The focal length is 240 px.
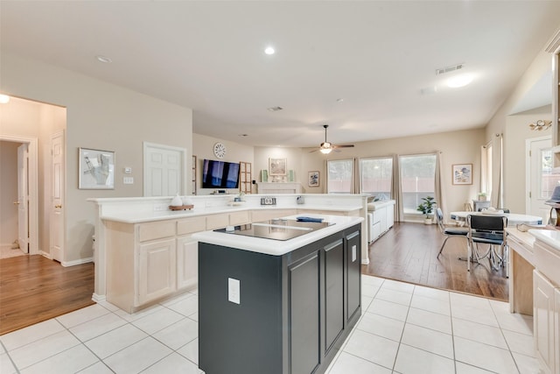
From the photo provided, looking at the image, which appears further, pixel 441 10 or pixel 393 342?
pixel 441 10

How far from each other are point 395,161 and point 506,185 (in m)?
3.74

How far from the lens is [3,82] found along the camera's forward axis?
3061 mm

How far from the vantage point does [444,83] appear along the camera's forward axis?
3.93 metres

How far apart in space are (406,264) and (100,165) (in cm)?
507

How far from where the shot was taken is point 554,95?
215 centimetres

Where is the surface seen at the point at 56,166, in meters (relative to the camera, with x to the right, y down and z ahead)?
(-3.68, -0.33, 4.01)

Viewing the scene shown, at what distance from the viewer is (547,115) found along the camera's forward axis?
427cm

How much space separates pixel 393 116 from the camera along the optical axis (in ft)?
18.9

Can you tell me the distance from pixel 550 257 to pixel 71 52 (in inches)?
194

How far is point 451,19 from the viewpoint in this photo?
2.43 metres

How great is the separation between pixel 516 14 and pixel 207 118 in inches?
212

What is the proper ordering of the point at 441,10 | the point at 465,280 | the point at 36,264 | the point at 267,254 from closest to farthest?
1. the point at 267,254
2. the point at 441,10
3. the point at 465,280
4. the point at 36,264

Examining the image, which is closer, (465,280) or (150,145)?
(465,280)

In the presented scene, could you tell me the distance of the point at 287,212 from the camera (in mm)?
4160

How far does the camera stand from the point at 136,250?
2.33 meters

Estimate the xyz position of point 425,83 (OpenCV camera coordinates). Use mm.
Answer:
(2345, -1662, 3914)

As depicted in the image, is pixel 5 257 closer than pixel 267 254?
No

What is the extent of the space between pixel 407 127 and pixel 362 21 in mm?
5245

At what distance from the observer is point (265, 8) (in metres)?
2.26

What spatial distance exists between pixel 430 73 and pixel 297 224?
3266mm

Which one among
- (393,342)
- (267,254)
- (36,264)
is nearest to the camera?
(267,254)

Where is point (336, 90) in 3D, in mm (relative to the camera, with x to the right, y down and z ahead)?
(973, -1659, 4191)
